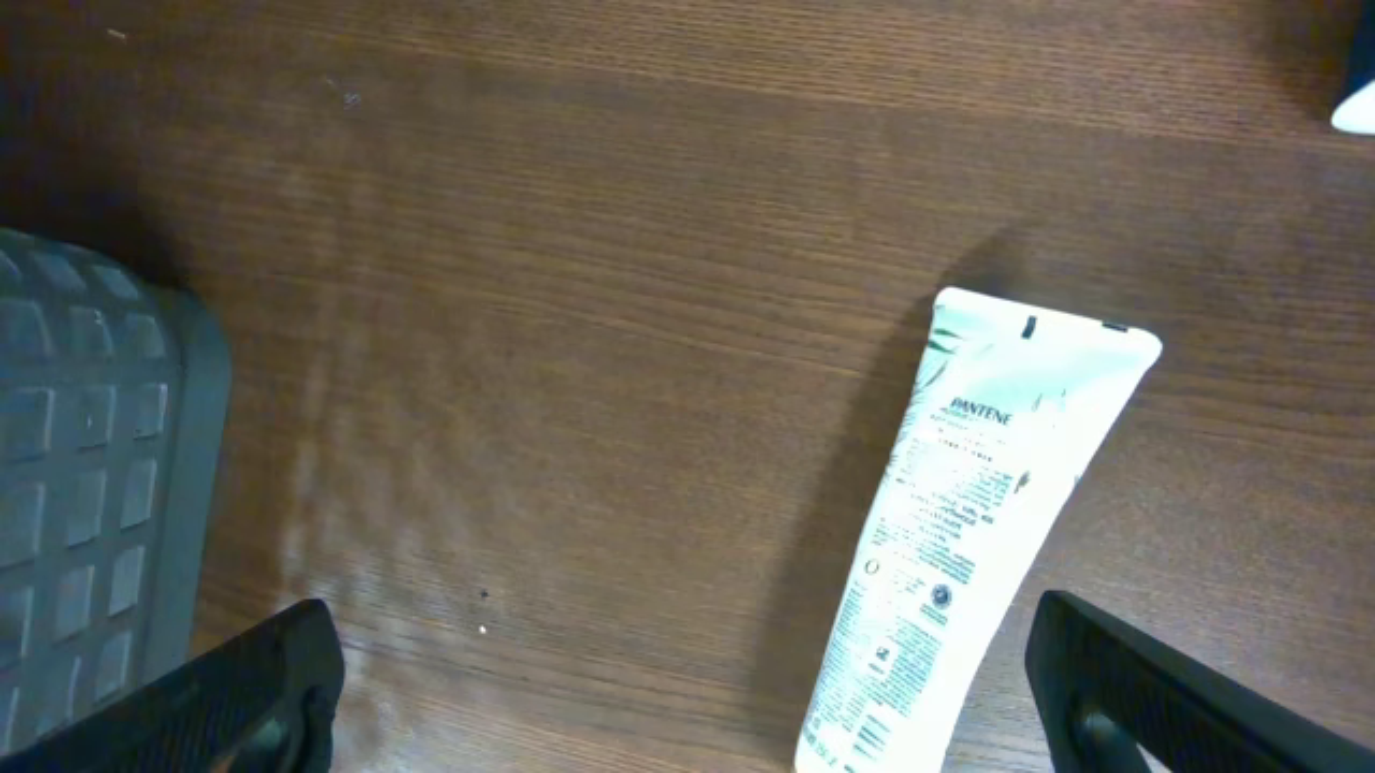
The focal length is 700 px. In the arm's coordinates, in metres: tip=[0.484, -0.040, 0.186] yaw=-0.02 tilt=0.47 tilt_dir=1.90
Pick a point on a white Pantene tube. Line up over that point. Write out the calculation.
White Pantene tube: at (1028, 374)
Spot straight below the gripper: (766, 462)
Gap right in the image ≈ 0.088 m
Gap up in the image ≈ 0.037 m
Image right, in the arm's axes = (cos(yaw), sin(yaw)) = (cos(-0.02), sin(-0.02)) = (1.000, -0.020)
Image up, in the arm's axes = (-sin(yaw), cos(yaw)) = (0.020, 1.000)
Move = gap right × image right + gap up × image up = 0.088 × (1.000, -0.020) + 0.037 × (0.020, 1.000) = (0.089, 0.035) m
New position = tip + move = (0.484, -0.040) + (0.089, 0.035) = (0.573, -0.005) m
Length of the move = √(0.089² + 0.035²) = 0.096 m
Lined up to begin with (within 0.02 m)? 0.096 ≥ 0.02, so no
